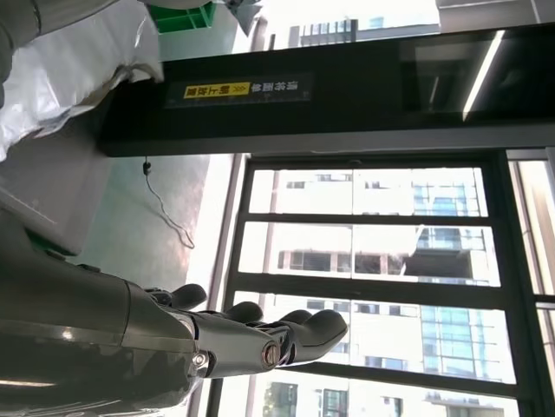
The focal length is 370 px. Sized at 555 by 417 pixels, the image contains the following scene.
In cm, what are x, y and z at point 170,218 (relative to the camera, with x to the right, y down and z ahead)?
(-22.9, 2.1, 78.1)

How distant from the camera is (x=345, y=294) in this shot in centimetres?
315.0

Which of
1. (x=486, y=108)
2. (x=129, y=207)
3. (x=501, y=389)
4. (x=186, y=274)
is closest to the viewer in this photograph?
(x=486, y=108)

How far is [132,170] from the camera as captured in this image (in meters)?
0.62

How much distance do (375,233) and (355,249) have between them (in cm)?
23.8

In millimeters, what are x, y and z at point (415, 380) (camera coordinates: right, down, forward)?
(999, 1253, 2771)

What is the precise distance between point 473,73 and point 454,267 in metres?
3.03

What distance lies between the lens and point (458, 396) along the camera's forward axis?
2692 millimetres

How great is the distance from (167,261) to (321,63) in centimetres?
50.5

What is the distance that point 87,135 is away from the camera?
480mm

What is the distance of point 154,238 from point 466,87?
1.866 ft

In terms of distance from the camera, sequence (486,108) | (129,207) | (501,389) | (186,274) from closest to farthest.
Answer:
1. (486,108)
2. (129,207)
3. (186,274)
4. (501,389)

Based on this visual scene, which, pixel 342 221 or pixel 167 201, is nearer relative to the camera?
pixel 167 201

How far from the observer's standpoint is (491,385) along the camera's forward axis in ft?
8.79

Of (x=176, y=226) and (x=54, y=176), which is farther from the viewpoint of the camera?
(x=176, y=226)

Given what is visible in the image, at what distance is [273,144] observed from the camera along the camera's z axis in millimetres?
470

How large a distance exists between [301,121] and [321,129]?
2.8 cm

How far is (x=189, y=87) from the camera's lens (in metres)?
0.51

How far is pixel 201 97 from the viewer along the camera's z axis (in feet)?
1.64

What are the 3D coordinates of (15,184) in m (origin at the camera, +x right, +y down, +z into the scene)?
(-0.277, -0.025, 0.371)

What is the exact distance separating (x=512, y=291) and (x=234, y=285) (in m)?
2.21

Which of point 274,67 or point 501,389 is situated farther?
point 501,389

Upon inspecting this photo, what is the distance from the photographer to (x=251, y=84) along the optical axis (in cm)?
49.5
